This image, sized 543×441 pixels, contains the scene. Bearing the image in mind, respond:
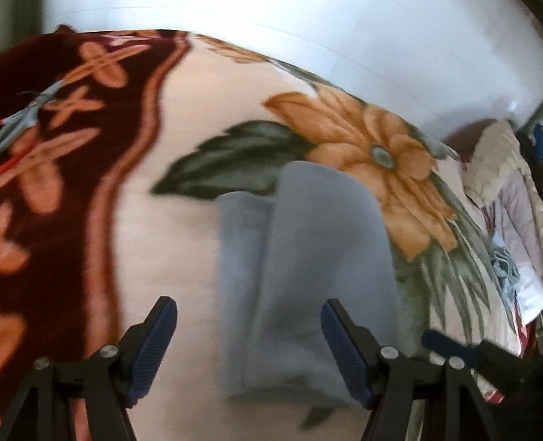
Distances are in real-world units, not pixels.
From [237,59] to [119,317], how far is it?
0.499m

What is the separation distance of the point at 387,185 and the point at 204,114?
339 millimetres

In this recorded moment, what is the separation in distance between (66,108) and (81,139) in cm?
8.6

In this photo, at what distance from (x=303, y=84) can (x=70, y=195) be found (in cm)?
47.0

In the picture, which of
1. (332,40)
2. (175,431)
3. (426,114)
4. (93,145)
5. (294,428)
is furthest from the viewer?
(426,114)

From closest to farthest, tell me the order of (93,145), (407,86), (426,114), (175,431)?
(175,431), (93,145), (407,86), (426,114)

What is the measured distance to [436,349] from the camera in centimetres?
14.6

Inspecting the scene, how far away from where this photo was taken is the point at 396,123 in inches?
22.42

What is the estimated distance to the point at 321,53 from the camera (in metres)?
0.576

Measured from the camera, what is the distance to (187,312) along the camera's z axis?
171 mm

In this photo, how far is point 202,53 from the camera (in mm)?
398

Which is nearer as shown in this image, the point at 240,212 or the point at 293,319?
the point at 293,319

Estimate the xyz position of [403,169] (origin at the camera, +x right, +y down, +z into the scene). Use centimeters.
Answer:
(29.7, -11.6, 49.8)

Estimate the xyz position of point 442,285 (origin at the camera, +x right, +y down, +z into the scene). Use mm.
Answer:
(260, 91, 303)

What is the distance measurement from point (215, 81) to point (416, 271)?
16.83 inches

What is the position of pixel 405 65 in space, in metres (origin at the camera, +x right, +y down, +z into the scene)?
(0.431, -0.487, 0.592)

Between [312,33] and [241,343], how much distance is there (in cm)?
70.1

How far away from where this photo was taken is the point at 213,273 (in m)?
0.198

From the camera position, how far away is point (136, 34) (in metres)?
0.394

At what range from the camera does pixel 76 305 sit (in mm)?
138

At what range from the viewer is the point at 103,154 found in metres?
0.228

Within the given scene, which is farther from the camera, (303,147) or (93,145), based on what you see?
(303,147)

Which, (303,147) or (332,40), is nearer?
(303,147)
